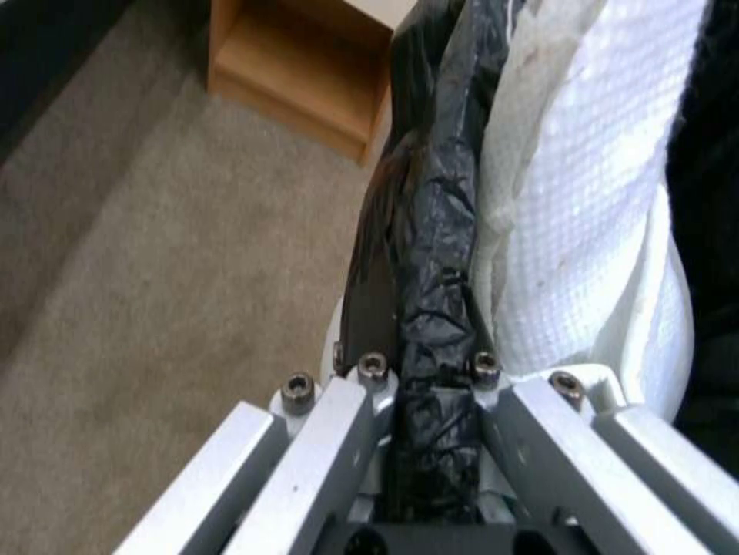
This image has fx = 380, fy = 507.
Question: Is the point at (128,271) set back farther from the camera than the point at (443,434)?
Answer: Yes.

Question: Along the viewing direction, how far away is the point at (488,222)? No need to be exact.
Answer: ~4 inches.

Question: Checking: how far is the point at (443,434) from the point at (55,184)? No need to be exact.
Answer: ~31 inches.

Question: What's the z-distance of the point at (142,376) from the camera? No need to be exact.
Answer: ~23 inches.

Question: Can you see whether the point at (90,313) or the point at (683,291) is farther from the camera?
Answer: The point at (90,313).

Question: How far off is the point at (55,184) from whoever took this picture? No need to be exact.
Answer: ~25 inches.

